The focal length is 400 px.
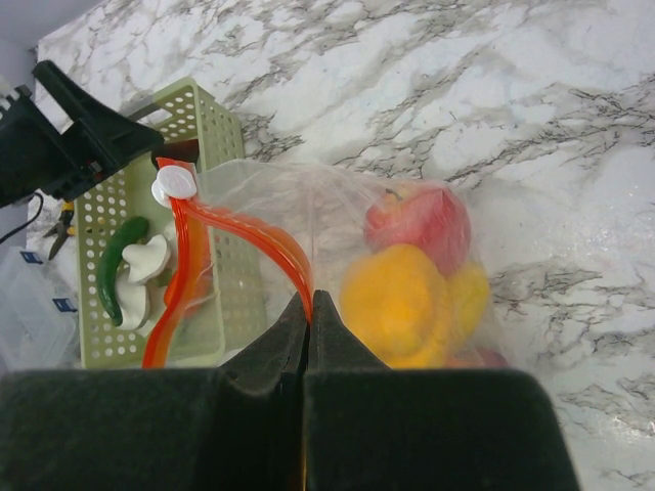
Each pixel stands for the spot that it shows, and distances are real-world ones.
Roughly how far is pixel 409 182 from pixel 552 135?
0.12m

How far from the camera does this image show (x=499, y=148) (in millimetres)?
352

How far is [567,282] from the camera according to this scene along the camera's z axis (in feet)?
1.05

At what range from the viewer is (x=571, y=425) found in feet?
1.01

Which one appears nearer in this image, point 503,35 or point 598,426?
point 598,426

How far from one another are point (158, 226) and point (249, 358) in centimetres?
49.1

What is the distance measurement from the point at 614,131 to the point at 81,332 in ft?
1.80

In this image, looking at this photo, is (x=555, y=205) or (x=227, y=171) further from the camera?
(x=227, y=171)

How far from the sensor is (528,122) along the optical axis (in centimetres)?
34.5

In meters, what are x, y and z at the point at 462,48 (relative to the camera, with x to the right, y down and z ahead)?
(0.125, -0.189, 0.377)

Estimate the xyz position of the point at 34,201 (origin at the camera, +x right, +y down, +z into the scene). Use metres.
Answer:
(-0.504, -0.079, 0.676)

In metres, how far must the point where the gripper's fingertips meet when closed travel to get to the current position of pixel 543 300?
0.25

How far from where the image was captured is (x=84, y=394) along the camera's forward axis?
0.03m

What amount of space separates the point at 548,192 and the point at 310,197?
8.90 inches

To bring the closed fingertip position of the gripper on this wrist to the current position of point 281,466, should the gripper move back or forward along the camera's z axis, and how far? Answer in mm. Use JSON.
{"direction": "back", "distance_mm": 85}

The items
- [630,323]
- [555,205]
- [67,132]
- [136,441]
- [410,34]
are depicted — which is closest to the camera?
[136,441]

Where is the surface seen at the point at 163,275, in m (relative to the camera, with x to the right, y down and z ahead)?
(-0.193, 0.033, 0.464)

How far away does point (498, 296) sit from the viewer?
1.116ft

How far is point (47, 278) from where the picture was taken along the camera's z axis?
0.59m

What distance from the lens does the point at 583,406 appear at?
0.30 meters

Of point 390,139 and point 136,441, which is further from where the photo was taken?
point 390,139

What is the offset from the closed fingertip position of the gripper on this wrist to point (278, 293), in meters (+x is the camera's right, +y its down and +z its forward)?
(-0.049, 0.029, 0.285)

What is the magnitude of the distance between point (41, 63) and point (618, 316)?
498 millimetres

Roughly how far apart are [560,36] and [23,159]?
0.47 metres

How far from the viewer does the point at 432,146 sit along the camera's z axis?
14.96 inches

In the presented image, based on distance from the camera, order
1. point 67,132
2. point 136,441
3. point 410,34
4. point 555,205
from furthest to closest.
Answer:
point 410,34 > point 67,132 > point 555,205 > point 136,441

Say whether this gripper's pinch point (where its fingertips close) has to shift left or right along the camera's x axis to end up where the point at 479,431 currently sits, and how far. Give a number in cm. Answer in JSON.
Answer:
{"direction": "right", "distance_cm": 1.7}
